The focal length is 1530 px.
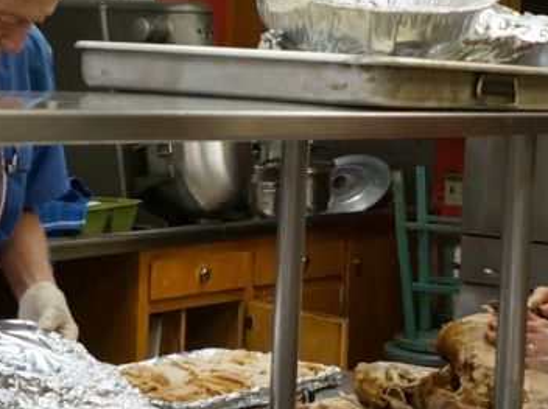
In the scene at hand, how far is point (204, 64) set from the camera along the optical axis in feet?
5.58

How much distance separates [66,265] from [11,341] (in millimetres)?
2446

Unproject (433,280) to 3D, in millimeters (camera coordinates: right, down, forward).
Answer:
(522, 250, 5016)

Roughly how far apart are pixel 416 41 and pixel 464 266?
2.83 m

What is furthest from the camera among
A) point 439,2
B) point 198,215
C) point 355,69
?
point 198,215

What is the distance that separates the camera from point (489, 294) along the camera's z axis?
4.49 meters

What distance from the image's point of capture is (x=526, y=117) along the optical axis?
1.90 m

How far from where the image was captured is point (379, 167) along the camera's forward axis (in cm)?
532

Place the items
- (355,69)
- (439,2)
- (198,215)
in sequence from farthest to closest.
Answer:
(198,215) → (439,2) → (355,69)

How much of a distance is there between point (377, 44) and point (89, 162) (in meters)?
3.01

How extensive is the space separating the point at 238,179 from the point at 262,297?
44 cm

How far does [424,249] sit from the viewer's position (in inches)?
196

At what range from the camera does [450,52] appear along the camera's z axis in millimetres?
1863

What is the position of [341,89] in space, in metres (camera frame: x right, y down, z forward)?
(0.07, -0.12, 1.63)

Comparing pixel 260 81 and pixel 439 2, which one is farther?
pixel 439 2

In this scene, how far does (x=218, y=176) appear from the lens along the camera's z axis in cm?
459

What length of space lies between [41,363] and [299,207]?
0.43m

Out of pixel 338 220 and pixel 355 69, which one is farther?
pixel 338 220

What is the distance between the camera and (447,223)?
5010 mm

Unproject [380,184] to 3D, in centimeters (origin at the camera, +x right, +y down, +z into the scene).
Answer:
(37, -7, 528)

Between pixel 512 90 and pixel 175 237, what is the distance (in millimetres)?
2698

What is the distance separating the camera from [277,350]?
2.20 meters

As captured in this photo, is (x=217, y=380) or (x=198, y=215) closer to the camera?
(x=217, y=380)
